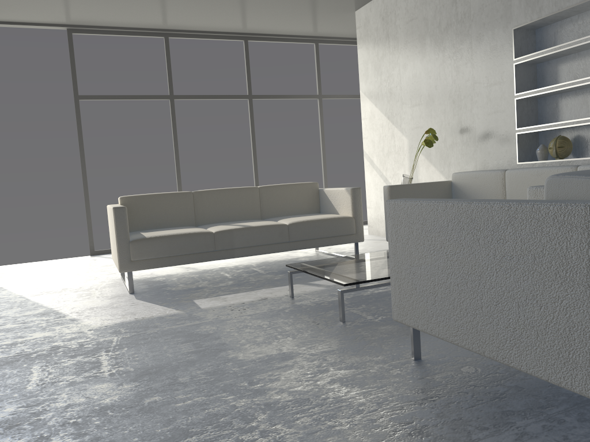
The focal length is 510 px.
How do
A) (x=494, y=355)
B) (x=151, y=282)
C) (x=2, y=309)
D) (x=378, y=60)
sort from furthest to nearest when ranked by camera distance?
(x=378, y=60) > (x=151, y=282) > (x=2, y=309) > (x=494, y=355)

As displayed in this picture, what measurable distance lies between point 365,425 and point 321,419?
5.1 inches

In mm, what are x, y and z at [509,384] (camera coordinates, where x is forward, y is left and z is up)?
(1603, -673, -514)

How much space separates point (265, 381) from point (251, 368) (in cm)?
15

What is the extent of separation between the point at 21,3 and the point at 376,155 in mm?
3762

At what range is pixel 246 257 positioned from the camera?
4.74 meters

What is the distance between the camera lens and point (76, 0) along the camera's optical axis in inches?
188

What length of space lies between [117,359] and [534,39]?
358 cm

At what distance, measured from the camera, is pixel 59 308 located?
10.3 ft

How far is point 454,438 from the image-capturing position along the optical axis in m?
1.31

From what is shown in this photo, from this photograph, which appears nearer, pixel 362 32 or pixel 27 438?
pixel 27 438

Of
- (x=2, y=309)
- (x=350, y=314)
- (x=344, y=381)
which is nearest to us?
(x=344, y=381)

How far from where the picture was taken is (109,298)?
3339 mm

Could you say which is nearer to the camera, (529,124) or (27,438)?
(27,438)

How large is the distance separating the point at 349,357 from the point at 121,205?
261cm

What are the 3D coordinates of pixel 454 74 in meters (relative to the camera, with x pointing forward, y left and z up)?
(4.32, -1.35, 1.24)

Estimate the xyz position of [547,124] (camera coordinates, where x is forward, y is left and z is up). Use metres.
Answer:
(3.52, -1.74, 0.67)

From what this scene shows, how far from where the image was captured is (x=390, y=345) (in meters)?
2.04

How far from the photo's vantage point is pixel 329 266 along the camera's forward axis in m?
2.85

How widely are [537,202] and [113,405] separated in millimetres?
1403

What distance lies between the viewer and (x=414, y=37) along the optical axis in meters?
4.76

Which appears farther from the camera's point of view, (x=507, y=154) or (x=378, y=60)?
(x=378, y=60)

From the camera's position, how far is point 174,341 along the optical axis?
2.30 m
